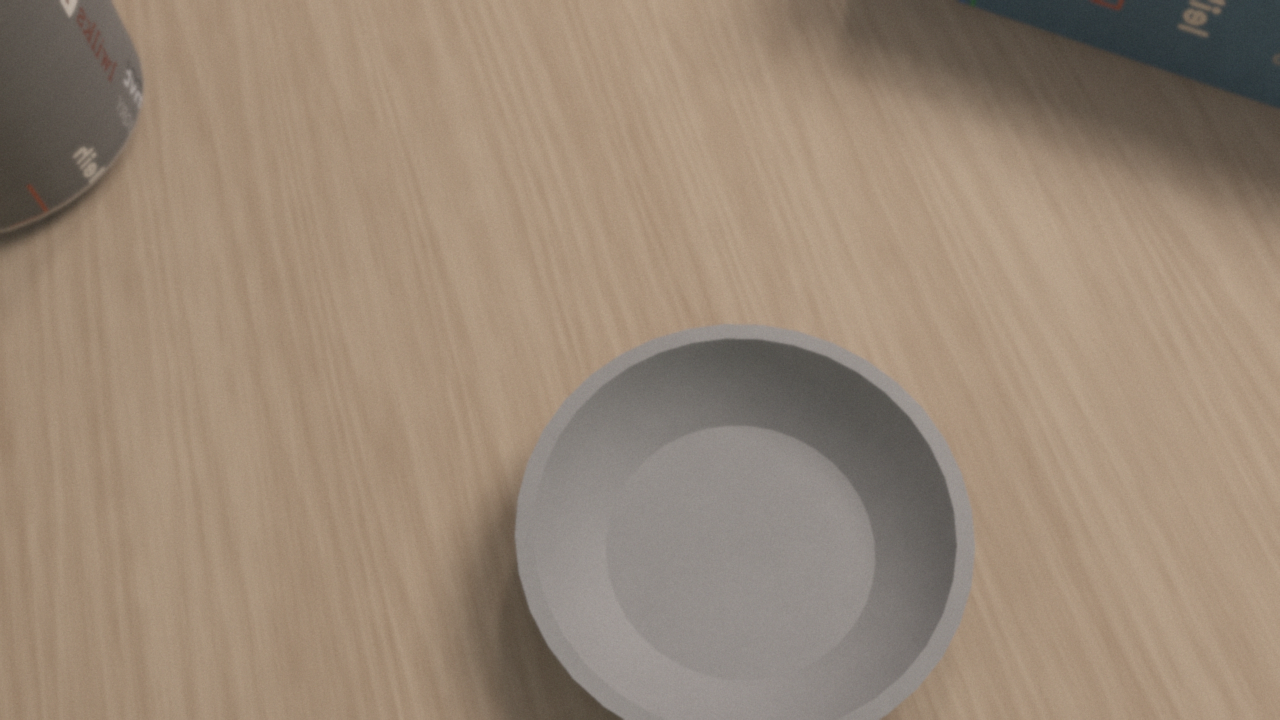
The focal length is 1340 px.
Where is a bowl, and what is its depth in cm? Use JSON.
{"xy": [744, 531], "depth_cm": 23.6}
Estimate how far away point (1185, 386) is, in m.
0.25
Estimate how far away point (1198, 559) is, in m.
0.24
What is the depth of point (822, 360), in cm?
24.0
